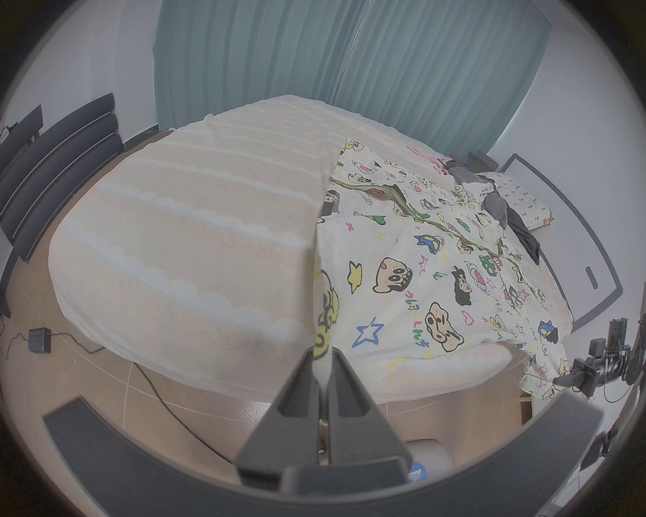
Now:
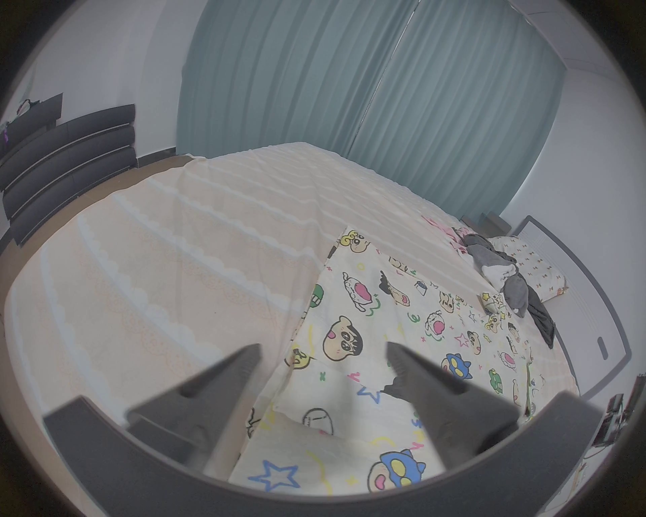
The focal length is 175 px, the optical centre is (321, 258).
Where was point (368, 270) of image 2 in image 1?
[366, 159]
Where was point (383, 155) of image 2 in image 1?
[366, 102]
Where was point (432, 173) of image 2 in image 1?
[417, 115]
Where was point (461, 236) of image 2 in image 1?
[444, 163]
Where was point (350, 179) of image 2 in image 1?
[339, 120]
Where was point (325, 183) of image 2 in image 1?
[321, 122]
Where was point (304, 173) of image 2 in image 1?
[301, 116]
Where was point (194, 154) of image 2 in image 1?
[178, 127]
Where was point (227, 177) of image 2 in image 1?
[244, 121]
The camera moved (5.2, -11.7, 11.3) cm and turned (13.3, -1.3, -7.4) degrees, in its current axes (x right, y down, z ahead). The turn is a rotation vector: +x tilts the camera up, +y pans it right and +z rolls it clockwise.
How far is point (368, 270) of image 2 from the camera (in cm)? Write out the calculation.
Same point in image 1: (366, 159)
Lens distortion: too large to triangulate
Depth ≈ 23.9 cm
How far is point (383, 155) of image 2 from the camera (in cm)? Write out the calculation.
Same point in image 1: (366, 102)
Lens distortion: too large to triangulate
Depth ≈ 120.0 cm
